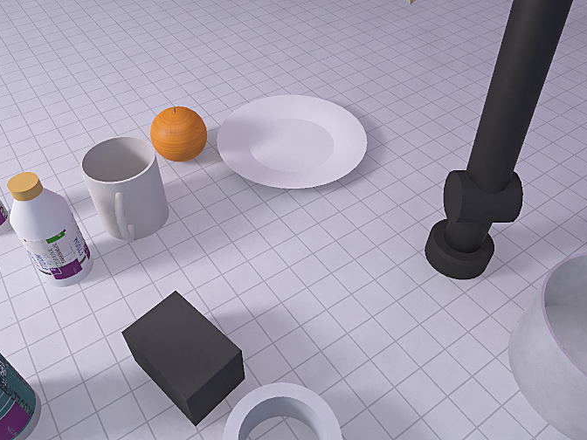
closer to camera (the bottle at pixel (48, 231) vs point (395, 199)): the bottle at pixel (48, 231)
depth reading for the box at pixel (185, 356): 443 millimeters
proximity winner point (571, 341) vs point (134, 340): point (134, 340)
point (194, 315) camera range: 473 millimeters
